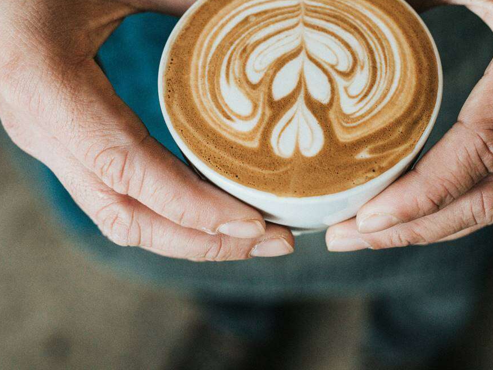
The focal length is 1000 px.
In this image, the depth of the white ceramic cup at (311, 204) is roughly 33.3 centimeters.
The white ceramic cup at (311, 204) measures 8.7 centimeters across.
